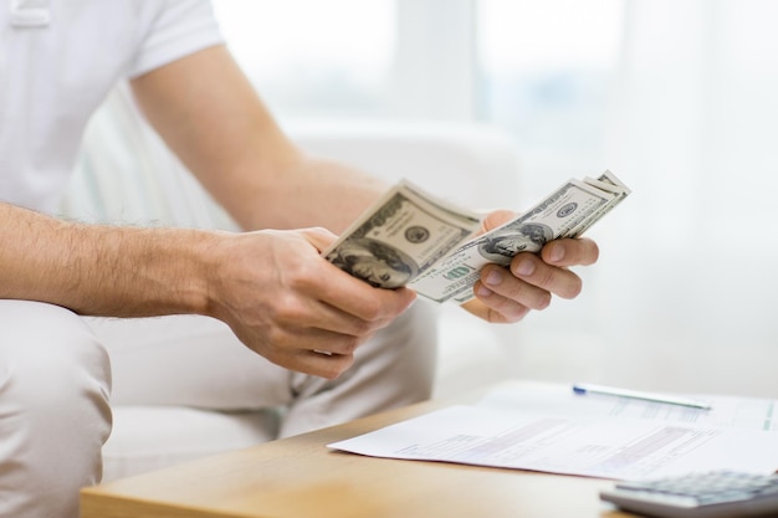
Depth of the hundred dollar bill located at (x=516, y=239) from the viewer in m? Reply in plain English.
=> From the lens, the hundred dollar bill located at (x=516, y=239) is about 1.18 m away.
